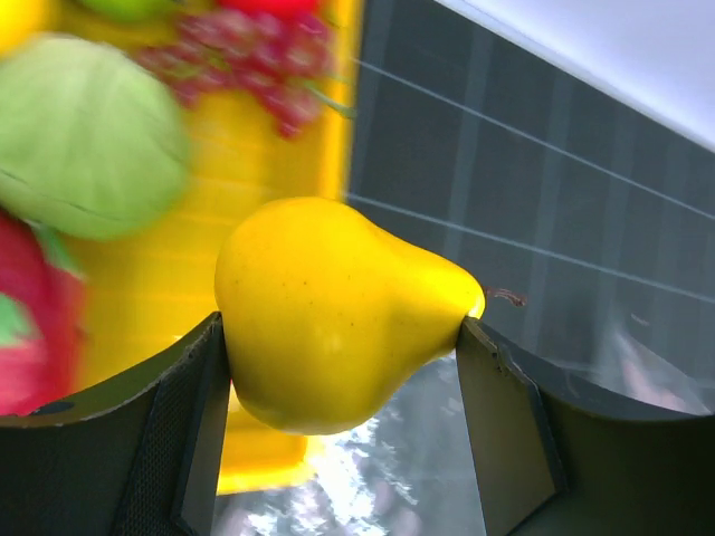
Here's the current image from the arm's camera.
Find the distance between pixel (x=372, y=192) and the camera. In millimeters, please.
I'd say 351 mm.
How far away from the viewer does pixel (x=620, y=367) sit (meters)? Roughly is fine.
The depth is 0.49 m.
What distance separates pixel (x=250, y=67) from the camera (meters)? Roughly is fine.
Close to 0.26 m.
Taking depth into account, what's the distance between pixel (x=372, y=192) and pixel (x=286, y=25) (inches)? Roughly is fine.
Estimated: 5 in.
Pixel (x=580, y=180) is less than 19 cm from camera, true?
no
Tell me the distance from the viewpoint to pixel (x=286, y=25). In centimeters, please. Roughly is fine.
Looks like 25 cm.
